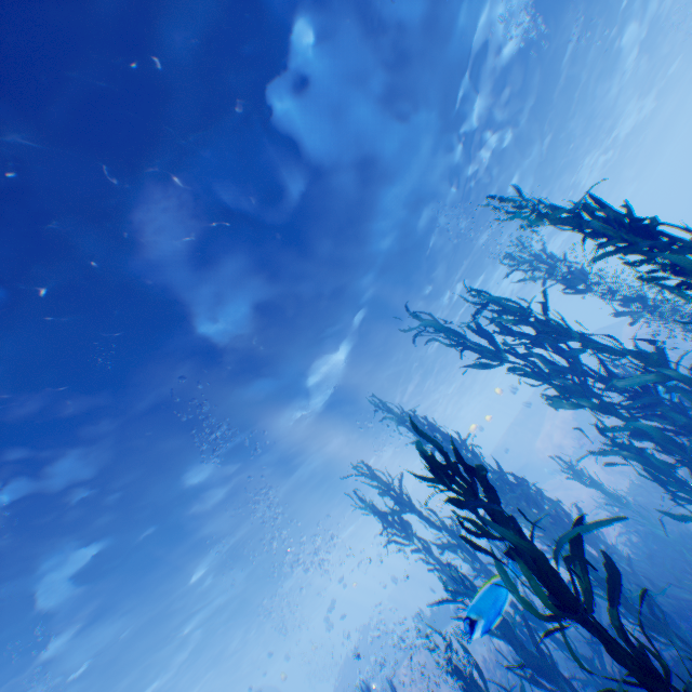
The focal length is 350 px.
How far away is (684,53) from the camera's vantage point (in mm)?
29641

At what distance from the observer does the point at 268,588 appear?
28000 mm

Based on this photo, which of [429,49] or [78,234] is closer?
[78,234]

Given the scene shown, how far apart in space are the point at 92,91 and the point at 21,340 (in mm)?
4460

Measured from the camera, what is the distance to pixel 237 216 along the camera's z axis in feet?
26.6

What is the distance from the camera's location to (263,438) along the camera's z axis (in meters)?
14.5

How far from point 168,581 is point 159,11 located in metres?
19.2

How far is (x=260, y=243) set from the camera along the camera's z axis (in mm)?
8992

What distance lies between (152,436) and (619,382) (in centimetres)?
1111

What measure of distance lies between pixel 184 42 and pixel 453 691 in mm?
19916

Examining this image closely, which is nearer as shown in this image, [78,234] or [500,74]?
[78,234]

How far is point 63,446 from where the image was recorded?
8133 mm

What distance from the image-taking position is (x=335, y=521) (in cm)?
3191

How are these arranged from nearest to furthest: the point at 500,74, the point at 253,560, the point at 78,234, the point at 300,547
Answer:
the point at 78,234 → the point at 500,74 → the point at 253,560 → the point at 300,547

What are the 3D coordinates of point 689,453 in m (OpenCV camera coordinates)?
(5.51, 1.73, 5.55)

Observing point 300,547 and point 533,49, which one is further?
point 300,547

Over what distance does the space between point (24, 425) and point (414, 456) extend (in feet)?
134

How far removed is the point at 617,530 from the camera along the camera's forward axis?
14.2m

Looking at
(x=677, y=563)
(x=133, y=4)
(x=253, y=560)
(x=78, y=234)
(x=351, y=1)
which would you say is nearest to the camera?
(x=133, y=4)

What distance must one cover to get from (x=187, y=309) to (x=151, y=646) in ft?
65.1

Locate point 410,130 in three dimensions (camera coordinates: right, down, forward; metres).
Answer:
(1.99, -6.66, 10.68)

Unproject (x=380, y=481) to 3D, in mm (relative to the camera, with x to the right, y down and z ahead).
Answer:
(939, 3741, 9539)

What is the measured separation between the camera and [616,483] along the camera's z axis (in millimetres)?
18984
